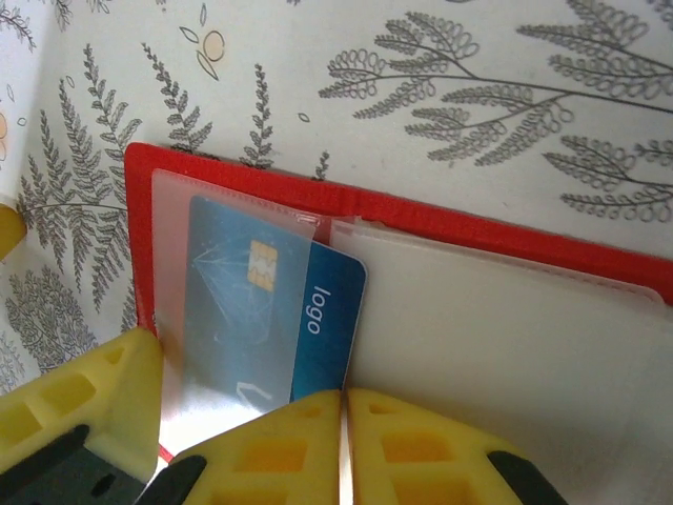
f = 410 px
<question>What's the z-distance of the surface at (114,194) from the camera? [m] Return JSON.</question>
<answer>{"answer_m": 0.137}</answer>
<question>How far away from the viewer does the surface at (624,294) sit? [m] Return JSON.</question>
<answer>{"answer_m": 0.068}</answer>
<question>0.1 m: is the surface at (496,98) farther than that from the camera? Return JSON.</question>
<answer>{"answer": false}</answer>
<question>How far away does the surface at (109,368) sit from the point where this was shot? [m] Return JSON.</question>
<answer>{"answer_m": 0.108}</answer>
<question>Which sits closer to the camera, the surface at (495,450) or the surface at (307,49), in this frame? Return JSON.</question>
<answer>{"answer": "surface at (495,450)"}</answer>
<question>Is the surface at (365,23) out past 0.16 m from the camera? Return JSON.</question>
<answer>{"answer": false}</answer>
